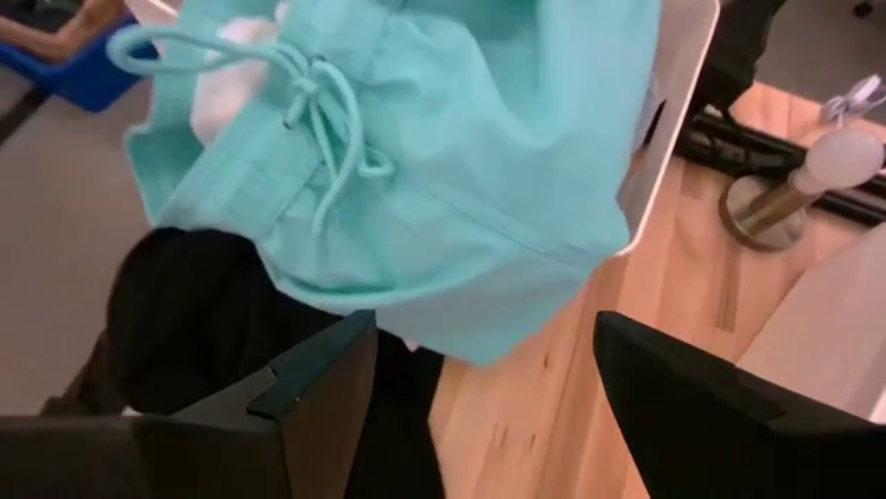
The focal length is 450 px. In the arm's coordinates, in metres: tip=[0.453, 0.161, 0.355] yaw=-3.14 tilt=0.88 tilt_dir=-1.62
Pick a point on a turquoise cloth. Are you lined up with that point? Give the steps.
Turquoise cloth: at (398, 103)
Spot straight below the gripper: (437, 464)
Gap right in the picture ≈ -0.034 m
Gap up in the picture ≈ 0.148 m
Picture right, in the arm's axes = (cos(yaw), sin(yaw)) = (cos(-3.14), sin(-3.14)) = (-1.000, -0.002)
Picture up, in the arm's axes = (-sin(yaw), cos(yaw)) = (0.002, -1.000)
Move = gap right · picture right + gap up · picture up = -0.034 · (-1.000, -0.002) + 0.148 · (0.002, -1.000) = (0.034, -0.148) m
New position = tip + move = (0.453, 0.161) + (0.034, -0.148) = (0.487, 0.013) m
Distance to move = √(0.034² + (-0.148)²) = 0.152 m
Lined up (within 0.02 m)? 0.152 ≥ 0.02, so no
